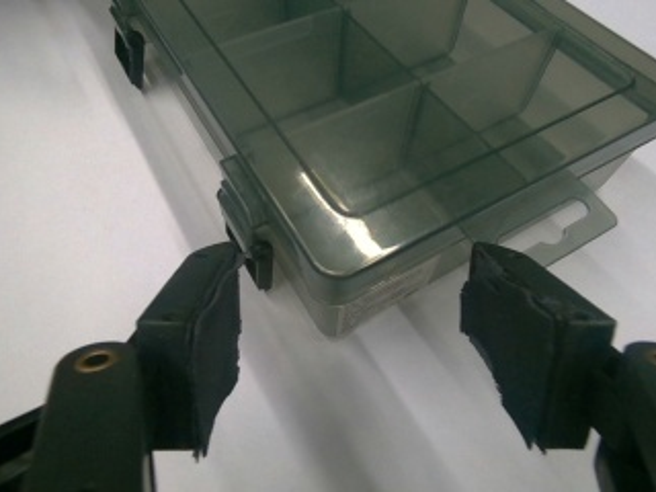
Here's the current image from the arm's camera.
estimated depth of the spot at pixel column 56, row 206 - 16.4 cm
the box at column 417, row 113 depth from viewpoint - 13.5 cm
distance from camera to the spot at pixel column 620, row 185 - 17.7 cm
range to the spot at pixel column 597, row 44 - 15.4 cm
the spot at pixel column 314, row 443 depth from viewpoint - 12.4 cm
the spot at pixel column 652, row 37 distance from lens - 22.8 cm
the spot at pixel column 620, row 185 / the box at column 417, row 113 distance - 9.9 cm
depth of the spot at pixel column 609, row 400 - 6.7 cm
